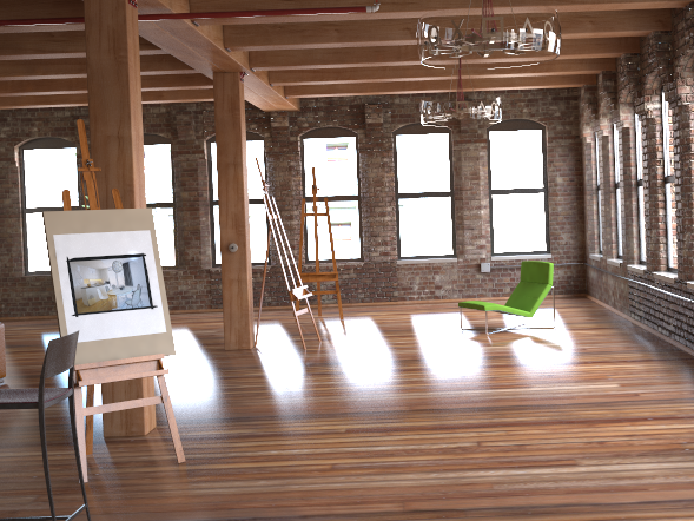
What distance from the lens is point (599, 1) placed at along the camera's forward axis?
8440 millimetres

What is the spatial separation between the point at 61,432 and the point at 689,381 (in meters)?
4.86

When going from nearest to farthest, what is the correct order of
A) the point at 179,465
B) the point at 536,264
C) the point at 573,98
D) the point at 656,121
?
the point at 179,465, the point at 656,121, the point at 536,264, the point at 573,98

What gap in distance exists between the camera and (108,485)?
6090 mm

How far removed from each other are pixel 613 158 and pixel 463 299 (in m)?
3.54

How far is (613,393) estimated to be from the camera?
315 inches

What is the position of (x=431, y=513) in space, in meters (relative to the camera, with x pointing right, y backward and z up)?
(0.42, -5.14, -1.24)

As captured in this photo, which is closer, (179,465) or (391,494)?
(391,494)

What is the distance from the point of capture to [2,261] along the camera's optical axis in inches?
665

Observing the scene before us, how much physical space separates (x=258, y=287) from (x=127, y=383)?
9.26 meters

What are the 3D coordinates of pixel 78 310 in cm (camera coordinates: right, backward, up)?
(-159, -637, -29)

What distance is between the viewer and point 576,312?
45.6ft

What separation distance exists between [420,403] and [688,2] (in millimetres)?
4000

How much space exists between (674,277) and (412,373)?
2972 mm

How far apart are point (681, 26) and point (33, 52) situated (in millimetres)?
6180

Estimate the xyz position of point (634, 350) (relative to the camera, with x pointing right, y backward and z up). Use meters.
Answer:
(2.84, -10.17, -0.90)

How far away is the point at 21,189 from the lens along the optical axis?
17.0 m

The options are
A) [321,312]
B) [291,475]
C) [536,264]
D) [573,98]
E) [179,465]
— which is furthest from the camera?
[573,98]

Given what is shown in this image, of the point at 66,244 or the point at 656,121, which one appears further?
the point at 656,121

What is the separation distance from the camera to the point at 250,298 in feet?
38.9

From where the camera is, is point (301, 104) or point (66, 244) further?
point (301, 104)

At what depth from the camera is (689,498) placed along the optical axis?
5115mm

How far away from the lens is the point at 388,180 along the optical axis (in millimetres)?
16408
